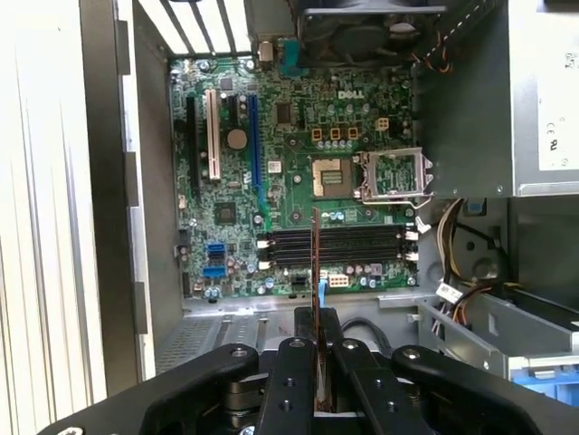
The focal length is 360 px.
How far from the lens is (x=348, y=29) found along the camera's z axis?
24.8 centimetres

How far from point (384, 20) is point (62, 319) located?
0.411 metres

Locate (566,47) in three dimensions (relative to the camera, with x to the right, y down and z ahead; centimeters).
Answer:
(17.8, -11.2, 22.8)

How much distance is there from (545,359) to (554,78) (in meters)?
0.182

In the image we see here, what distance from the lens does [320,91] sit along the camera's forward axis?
36.3cm

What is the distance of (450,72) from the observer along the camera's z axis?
304 mm

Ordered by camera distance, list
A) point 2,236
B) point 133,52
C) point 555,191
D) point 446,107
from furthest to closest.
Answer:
1. point 2,236
2. point 446,107
3. point 555,191
4. point 133,52

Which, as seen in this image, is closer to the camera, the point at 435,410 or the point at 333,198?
the point at 435,410

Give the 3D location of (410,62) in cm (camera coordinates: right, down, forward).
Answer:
(11.8, -15.6, 34.8)

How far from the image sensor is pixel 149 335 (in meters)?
0.217

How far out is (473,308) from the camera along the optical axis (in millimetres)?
353

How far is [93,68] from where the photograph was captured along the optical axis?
202 millimetres

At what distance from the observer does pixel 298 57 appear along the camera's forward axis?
291 millimetres

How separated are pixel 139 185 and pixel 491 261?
0.365m

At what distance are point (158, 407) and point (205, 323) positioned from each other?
0.277 metres

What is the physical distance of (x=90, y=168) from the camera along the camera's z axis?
0.206 m

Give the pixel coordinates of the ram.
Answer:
(316,258)

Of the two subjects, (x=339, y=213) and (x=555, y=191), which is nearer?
(x=555, y=191)
